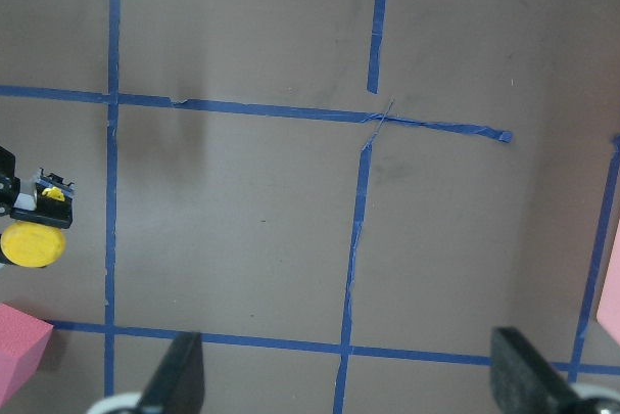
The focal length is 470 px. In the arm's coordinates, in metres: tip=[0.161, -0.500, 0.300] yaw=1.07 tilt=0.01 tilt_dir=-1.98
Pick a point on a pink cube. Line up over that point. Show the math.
Pink cube: pixel (14, 337)
Spot straight below the gripper: (327, 197)
Offset right in the image ≈ -0.303 m
Offset up in the image ≈ -0.125 m
Image right, in the arm's axes = (cos(yaw), sin(yaw)) = (cos(1.07), sin(1.07)) = (0.480, 0.877)
Image up, in the arm's axes = (-sin(yaw), cos(yaw)) = (-0.877, 0.480)
Move = offset right × image right + offset up × image up = -0.303 × (0.480, 0.877) + (-0.125) × (-0.877, 0.480) = (-0.036, -0.326) m
New position = tip + move = (0.161, -0.500) + (-0.036, -0.326) = (0.125, -0.826) m
Distance to move = √((-0.036)² + (-0.326)²) = 0.328 m
Already lined up (within 0.02 m)? 0.328 ≥ 0.02, so no
